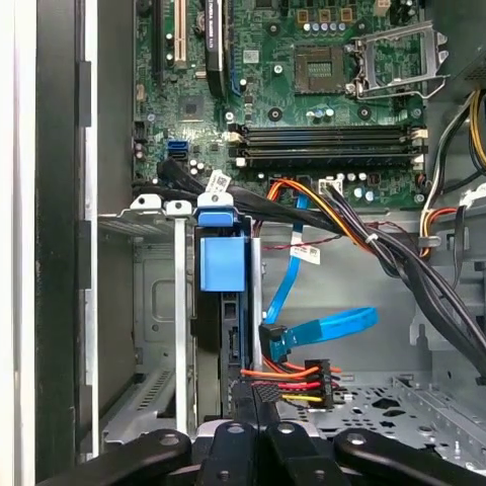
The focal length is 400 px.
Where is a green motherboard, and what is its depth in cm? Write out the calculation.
Pixel: (275, 41)
Opposite edges: (136, 104), (422, 104)
Apparent span = 422 - 136 = 286 px
True span ≈ 24.3 cm
Depth = focal length * true span / apparent span = 400 * 24.3 / 286 = 34.0 cm
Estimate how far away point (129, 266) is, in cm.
33.5
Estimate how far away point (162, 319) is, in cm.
34.9
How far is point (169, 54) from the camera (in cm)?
34.2
